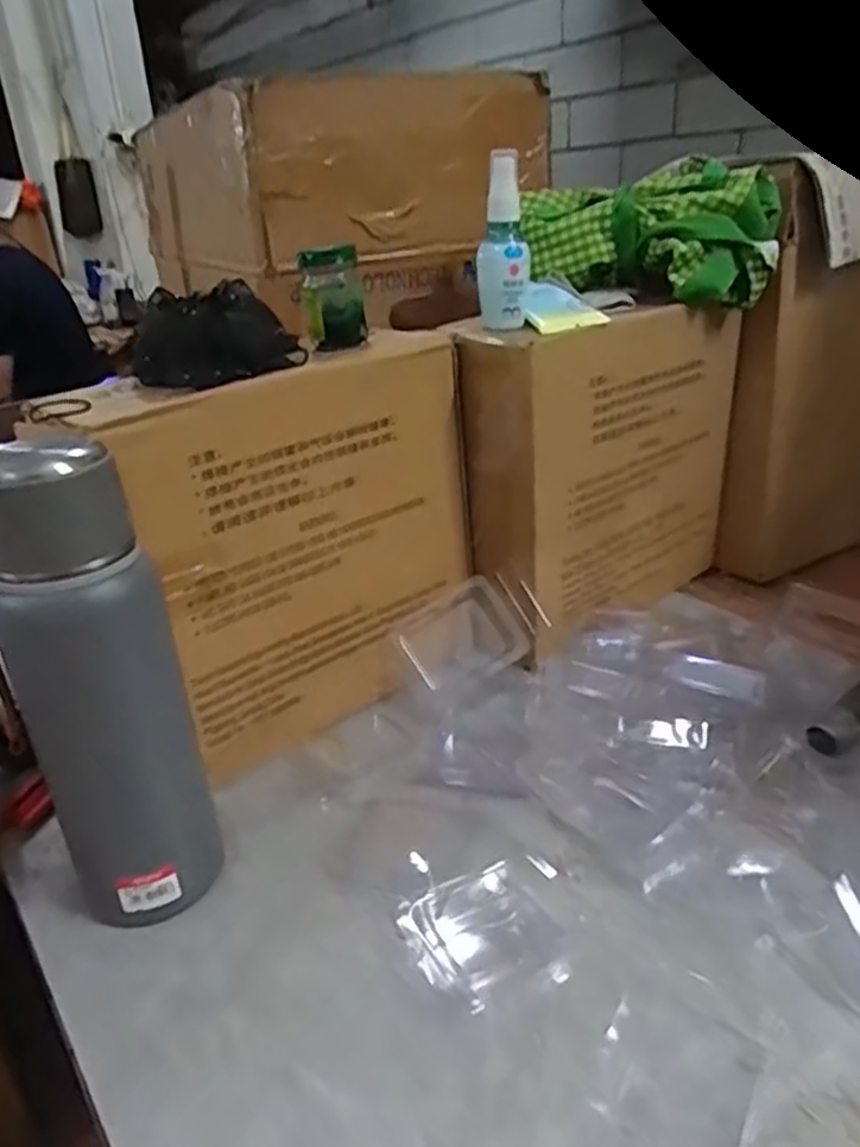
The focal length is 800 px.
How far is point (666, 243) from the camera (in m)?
0.64
